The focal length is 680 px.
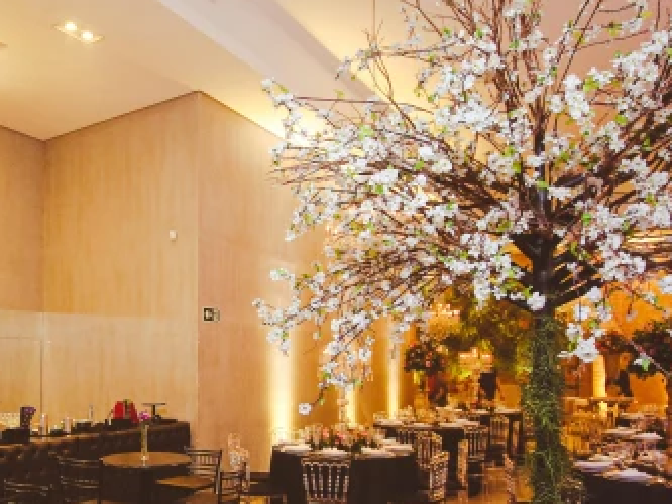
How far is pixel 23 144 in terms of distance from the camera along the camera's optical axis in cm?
864

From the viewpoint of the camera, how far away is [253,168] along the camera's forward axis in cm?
866

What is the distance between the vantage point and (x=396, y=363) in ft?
40.5

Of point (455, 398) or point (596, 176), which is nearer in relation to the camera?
point (596, 176)

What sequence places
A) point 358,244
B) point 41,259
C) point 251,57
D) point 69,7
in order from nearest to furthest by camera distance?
point 358,244, point 69,7, point 251,57, point 41,259

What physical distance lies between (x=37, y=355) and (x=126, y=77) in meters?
3.86

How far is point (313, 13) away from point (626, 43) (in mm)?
3490

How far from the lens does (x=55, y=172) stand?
28.9ft

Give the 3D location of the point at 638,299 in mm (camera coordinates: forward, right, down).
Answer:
(2625, 1043, 184)

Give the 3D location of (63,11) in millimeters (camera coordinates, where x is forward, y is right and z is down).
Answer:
(5611, -2309, -2012)

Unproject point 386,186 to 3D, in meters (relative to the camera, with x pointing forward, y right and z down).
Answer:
(2.63, 0.16, -0.23)

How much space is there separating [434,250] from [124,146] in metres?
6.41

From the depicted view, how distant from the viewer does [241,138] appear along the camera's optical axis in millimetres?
8446

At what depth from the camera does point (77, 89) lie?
24.0 feet

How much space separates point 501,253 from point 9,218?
7482mm

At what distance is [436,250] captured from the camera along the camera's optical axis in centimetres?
268

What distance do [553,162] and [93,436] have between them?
486cm

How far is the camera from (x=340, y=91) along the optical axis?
8.53 m

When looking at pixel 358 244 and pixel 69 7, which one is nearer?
pixel 358 244

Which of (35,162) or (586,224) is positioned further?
(35,162)

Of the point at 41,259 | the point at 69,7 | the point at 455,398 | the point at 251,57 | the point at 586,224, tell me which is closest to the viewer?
the point at 586,224

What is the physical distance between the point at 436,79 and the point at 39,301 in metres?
7.28

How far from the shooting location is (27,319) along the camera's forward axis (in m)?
8.45
